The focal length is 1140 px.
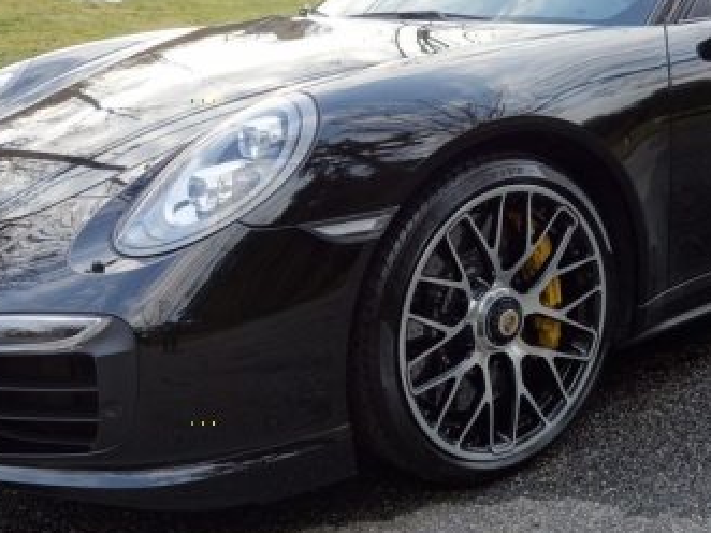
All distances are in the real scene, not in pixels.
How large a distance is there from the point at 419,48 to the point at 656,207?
710 millimetres

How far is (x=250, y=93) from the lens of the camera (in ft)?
8.59

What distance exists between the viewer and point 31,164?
2.63 metres

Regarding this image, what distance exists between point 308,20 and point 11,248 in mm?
1429

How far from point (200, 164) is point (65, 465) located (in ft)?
2.10

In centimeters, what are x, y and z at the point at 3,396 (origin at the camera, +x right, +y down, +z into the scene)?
(-68, 25, 229)

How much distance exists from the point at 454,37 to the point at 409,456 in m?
1.07

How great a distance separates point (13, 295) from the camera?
7.37 feet

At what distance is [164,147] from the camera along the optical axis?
2463 mm

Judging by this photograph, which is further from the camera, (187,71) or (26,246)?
(187,71)

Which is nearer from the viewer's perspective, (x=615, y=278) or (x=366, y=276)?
(x=366, y=276)

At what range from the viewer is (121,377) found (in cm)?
219

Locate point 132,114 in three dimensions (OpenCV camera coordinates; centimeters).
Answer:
(-52, -36, 272)

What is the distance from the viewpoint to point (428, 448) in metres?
2.49

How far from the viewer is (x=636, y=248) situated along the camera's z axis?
2804mm

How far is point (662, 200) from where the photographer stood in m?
2.81

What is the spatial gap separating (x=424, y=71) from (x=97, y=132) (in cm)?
77

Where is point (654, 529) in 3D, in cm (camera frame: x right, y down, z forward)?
(62, 55, 238)

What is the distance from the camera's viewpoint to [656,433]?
2.81 meters

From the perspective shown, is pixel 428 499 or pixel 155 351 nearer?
pixel 155 351

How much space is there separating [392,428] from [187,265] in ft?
1.87
